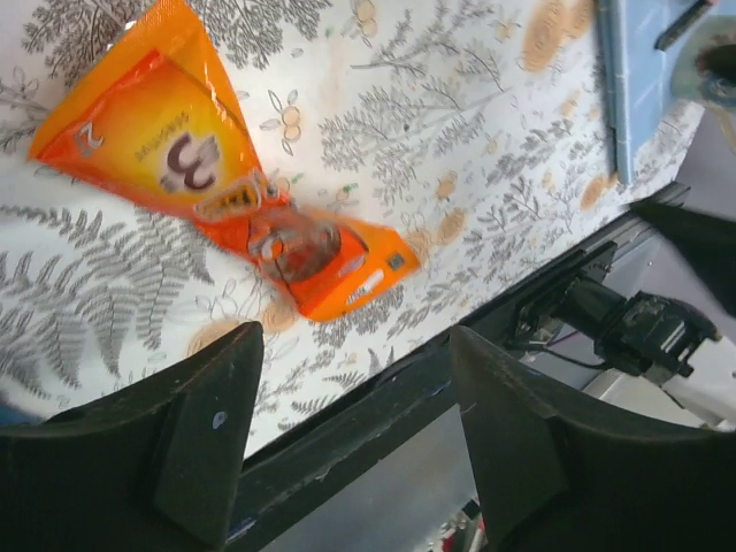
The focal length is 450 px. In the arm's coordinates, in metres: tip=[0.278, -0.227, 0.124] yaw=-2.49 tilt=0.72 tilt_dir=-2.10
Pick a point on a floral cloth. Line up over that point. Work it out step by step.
Floral cloth: at (443, 121)
Going straight down, the gripper lands at: (243, 238)
Gap right in the image ≈ 0.152 m
Gap up in the image ≈ 0.018 m
Image right, in the arm's axes = (cos(yaw), sin(yaw)) = (cos(-2.49), sin(-2.49)) = (-0.795, -0.606)
Image up, in the arm's axes = (-sin(yaw), cos(yaw)) = (0.606, -0.795)
Move = gap right × image right + gap up × image up = 0.152 × (-0.795, -0.606) + 0.018 × (0.606, -0.795) = (-0.110, -0.106) m
Goal = tip + move = (0.278, -0.227) + (-0.110, -0.106) = (0.168, -0.333) m
Length of the move = √((-0.110)² + (-0.106)²) = 0.153 m
Already lined up (within 0.02 m)? 0.153 ≥ 0.02, so no
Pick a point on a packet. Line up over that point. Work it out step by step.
Packet: at (150, 129)
Going straight down, the gripper lands at: (243, 238)
Gap right in the image ≈ -0.030 m
Gap up in the image ≈ 0.057 m
Image right, in the arm's axes = (cos(yaw), sin(yaw)) = (cos(-2.49), sin(-2.49)) = (-0.795, -0.606)
Image up, in the arm's axes = (-sin(yaw), cos(yaw)) = (0.606, -0.795)
Move = gap right × image right + gap up × image up = -0.030 × (-0.795, -0.606) + 0.057 × (0.606, -0.795) = (0.058, -0.027) m
Goal = tip + move = (0.278, -0.227) + (0.058, -0.027) = (0.336, -0.254) m
Length of the move = √(0.058² + (-0.027)²) = 0.064 m
Already lined up (within 0.02 m)? 0.064 ≥ 0.02, so no
